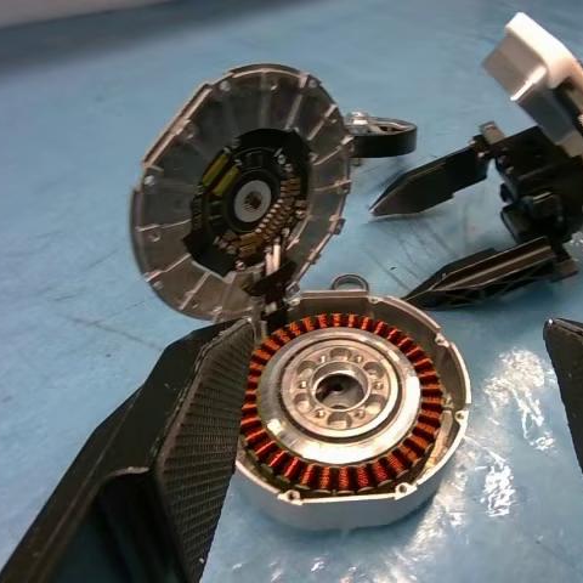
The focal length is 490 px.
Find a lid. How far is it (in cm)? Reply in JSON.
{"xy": [243, 187], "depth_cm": 15.4}
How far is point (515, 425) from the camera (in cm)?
19.6
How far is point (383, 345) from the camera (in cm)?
18.0
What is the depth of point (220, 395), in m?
0.083
